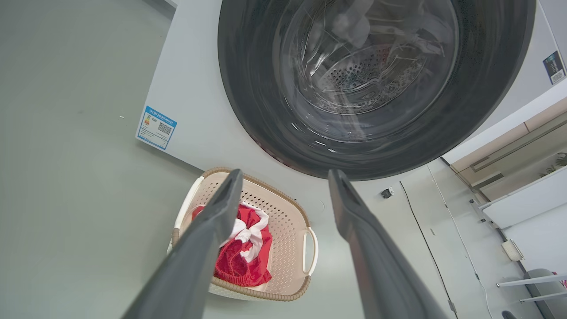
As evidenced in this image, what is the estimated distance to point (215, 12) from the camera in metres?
0.330

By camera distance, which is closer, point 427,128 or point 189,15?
point 189,15

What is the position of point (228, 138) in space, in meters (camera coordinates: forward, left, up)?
(0.495, 0.127, 0.072)

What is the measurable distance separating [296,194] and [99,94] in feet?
1.963

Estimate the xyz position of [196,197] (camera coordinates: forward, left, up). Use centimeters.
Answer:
(43.9, 18.0, -5.6)

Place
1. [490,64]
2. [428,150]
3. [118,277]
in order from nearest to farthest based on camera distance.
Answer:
[490,64] → [118,277] → [428,150]

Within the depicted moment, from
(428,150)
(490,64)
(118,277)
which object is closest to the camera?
(490,64)

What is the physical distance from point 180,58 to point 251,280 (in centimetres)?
44.7

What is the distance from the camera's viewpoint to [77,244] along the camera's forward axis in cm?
37.4

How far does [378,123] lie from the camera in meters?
0.473

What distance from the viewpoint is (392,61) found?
0.398 m

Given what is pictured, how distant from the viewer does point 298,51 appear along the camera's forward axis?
39.1 centimetres

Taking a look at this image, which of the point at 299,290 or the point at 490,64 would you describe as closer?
the point at 490,64

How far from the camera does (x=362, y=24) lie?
36.1cm

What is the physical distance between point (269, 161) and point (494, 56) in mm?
447

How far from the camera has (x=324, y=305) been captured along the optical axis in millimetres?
640

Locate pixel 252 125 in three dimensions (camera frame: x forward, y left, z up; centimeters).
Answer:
(43.2, 6.3, 9.0)

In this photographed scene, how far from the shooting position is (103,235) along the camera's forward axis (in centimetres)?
40.7

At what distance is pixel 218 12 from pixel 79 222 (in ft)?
1.484

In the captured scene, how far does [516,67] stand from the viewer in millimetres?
315

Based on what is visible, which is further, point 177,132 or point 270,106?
point 177,132

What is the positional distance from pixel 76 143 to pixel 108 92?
0.632ft
